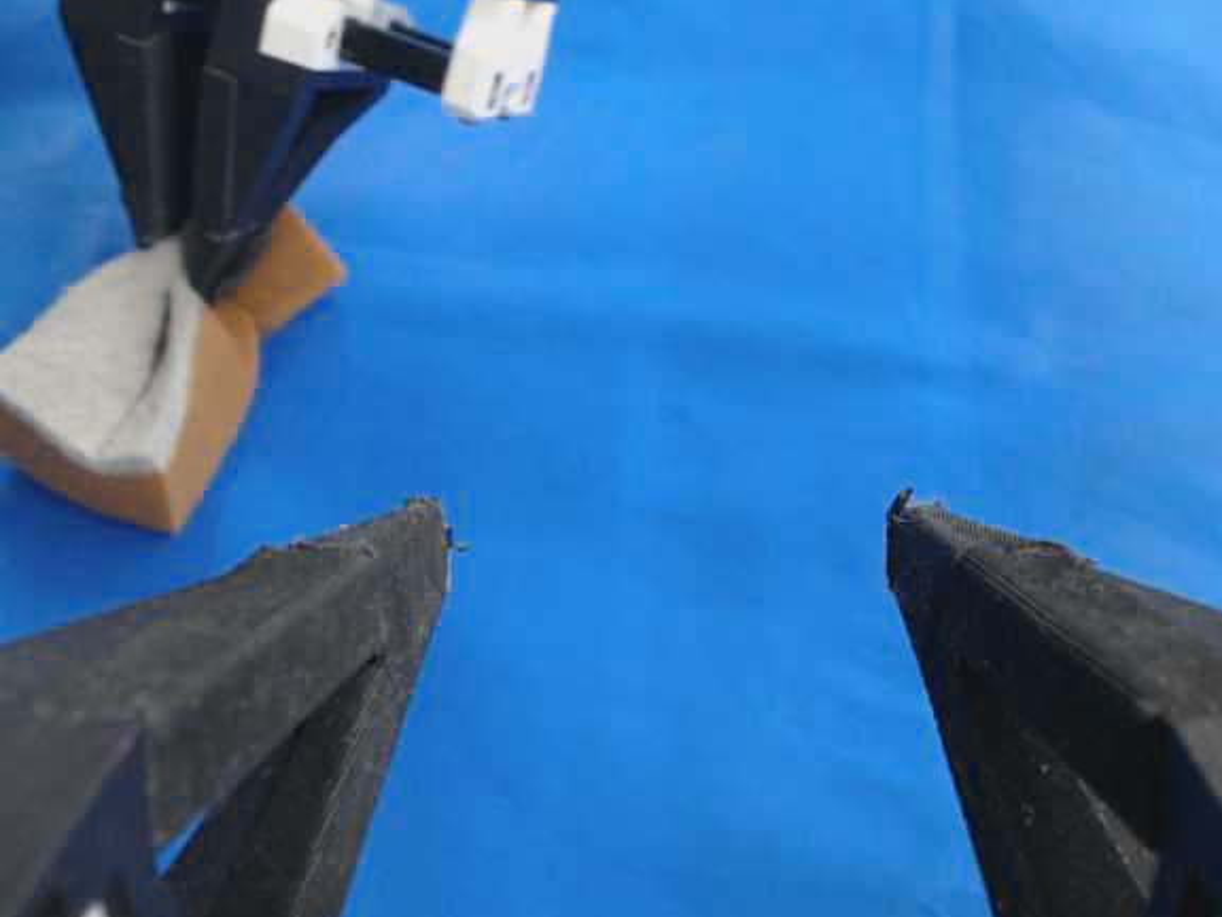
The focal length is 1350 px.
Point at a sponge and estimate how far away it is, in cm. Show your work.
Pixel: (130, 383)
Edges: (74, 286), (248, 400)
Apparent size = sqrt((248 - 74)**2 + (400 - 286)**2) = 208 px
Actual size ~ 5.1 cm
Distance from the camera = focal length * actual size / apparent size = 1350 * 5.1 / 208 = 33.1 cm
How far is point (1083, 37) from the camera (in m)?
0.502
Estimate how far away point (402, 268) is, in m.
0.418
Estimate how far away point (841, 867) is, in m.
0.328
